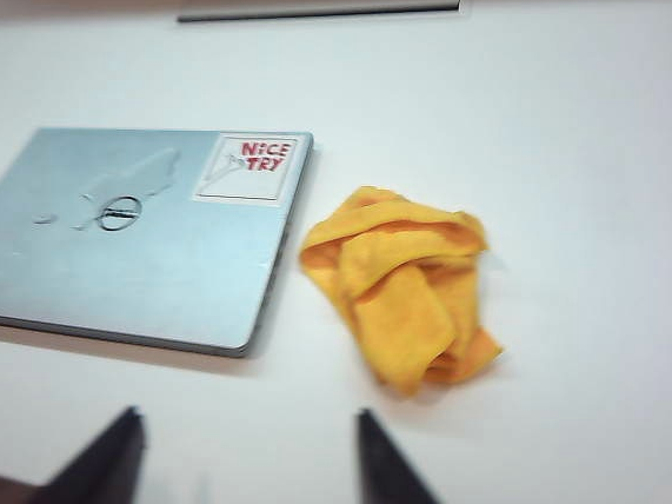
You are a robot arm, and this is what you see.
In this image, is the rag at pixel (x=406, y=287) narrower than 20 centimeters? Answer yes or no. yes
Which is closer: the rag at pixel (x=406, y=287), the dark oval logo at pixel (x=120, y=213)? the rag
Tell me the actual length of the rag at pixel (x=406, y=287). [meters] 0.176 meters
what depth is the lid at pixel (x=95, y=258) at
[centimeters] 46.7 centimeters
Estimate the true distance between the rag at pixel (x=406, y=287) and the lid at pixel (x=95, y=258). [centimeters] 26.9 centimeters
